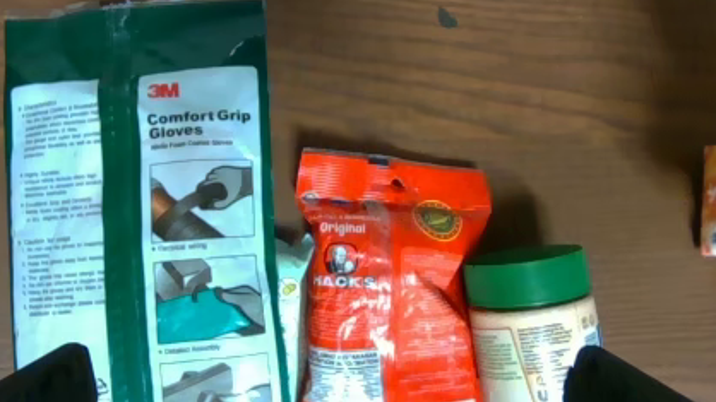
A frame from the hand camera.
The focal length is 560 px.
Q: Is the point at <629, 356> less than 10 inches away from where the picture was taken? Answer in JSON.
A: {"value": false}
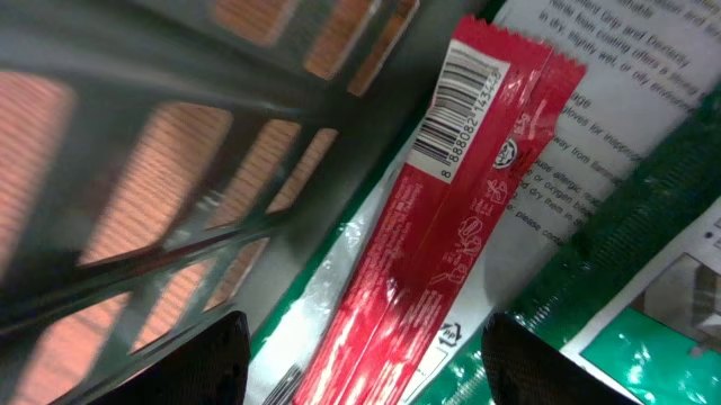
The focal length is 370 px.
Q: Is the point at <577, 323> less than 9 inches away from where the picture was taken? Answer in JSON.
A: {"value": true}
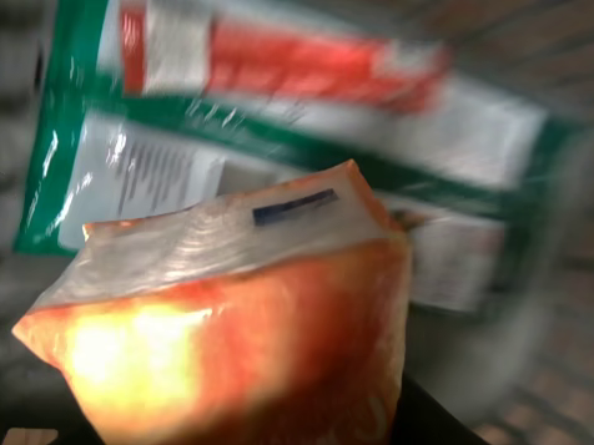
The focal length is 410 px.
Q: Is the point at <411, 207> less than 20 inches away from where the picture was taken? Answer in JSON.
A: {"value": true}
